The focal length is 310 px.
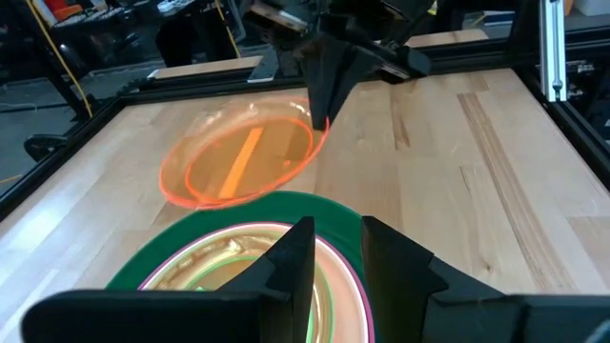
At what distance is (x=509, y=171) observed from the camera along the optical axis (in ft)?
1.08

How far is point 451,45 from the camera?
53.5cm

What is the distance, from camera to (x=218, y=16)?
7.091ft

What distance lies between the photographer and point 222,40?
88.50 inches

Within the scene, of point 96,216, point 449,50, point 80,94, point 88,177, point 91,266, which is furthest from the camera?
point 80,94

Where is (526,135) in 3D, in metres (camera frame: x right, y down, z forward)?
(0.262, -0.046, 0.366)

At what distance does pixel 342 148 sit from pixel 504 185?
188mm

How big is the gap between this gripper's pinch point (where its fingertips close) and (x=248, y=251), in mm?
181

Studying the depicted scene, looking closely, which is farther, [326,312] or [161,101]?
[161,101]

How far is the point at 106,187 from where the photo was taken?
442 mm

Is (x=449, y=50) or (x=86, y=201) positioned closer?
(x=86, y=201)

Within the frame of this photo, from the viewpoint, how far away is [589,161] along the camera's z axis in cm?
32.2

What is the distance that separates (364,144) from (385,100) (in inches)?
4.45

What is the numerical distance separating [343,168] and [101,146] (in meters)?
0.43

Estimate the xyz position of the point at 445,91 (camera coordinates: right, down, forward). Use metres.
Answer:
(0.209, -0.126, 0.467)

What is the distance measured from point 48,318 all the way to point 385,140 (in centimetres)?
39.7

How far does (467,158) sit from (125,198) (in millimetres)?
439

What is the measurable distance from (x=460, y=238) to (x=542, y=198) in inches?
3.82

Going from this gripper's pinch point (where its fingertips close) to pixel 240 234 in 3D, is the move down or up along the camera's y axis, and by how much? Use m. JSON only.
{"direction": "down", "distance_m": 0.035}

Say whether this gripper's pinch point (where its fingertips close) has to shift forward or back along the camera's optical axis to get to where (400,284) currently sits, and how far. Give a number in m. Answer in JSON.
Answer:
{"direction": "back", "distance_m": 0.039}

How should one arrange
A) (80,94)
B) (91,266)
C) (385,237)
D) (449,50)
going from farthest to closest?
(80,94) → (449,50) → (91,266) → (385,237)

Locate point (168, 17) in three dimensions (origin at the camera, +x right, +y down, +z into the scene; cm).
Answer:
(-79.8, -89.8, 174.9)

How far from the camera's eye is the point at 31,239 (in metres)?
0.39

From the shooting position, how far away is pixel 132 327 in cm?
3.6

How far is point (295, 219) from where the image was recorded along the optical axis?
288 millimetres

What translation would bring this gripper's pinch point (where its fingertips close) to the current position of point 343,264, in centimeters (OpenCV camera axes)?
(1.8, 5.1, 13.2)
